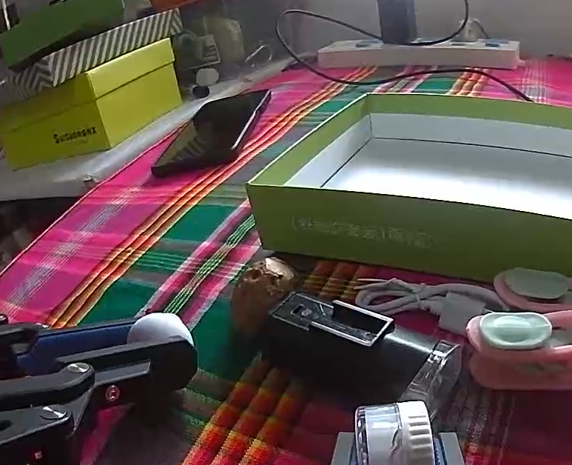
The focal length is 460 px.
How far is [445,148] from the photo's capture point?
282 millimetres

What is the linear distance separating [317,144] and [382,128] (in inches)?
2.99

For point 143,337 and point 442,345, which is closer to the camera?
point 442,345

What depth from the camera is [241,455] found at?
13.1cm

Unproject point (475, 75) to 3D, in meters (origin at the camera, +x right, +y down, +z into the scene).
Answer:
(0.191, -0.179, 0.444)

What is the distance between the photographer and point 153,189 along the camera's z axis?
342 millimetres

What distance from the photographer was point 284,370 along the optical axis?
15.5 cm

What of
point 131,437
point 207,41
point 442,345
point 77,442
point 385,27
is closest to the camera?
point 77,442

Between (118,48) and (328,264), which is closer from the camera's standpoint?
(328,264)

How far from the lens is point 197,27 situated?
2.105 feet

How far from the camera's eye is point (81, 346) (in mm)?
149

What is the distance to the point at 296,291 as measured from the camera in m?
0.162

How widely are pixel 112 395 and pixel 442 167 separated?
21.6 cm

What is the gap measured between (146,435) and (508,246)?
149mm

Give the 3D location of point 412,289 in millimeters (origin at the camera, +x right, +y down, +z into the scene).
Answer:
(45, 20, 157)

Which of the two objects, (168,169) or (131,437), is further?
(168,169)

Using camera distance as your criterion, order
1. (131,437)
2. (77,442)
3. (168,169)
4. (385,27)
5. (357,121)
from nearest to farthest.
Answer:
1. (77,442)
2. (131,437)
3. (357,121)
4. (168,169)
5. (385,27)

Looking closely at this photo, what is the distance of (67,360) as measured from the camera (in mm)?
125

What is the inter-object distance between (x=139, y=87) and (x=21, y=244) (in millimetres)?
510

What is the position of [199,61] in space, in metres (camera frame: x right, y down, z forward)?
(-0.143, -0.267, 0.667)

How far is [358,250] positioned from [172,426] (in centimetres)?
10.3

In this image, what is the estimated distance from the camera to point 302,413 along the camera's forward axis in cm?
13.9

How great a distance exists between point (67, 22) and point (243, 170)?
11.80 inches
